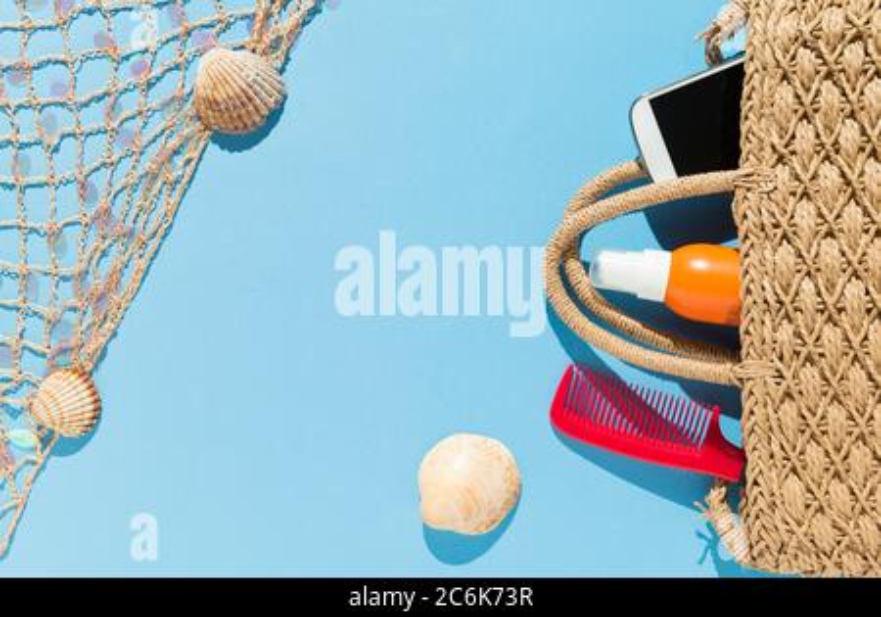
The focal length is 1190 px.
- Can the hand, opened 36 cm, get around the bag handle seen at 600,308? Format: JSON
- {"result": true}
- distance camera the smartphone seen at 692,124
(Unit: cm) Format: JSON
- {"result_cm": 84.6}
- check: width of the orange sunscreen bottle seen at 676,281 < 8.4 cm? Format: JSON
- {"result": true}
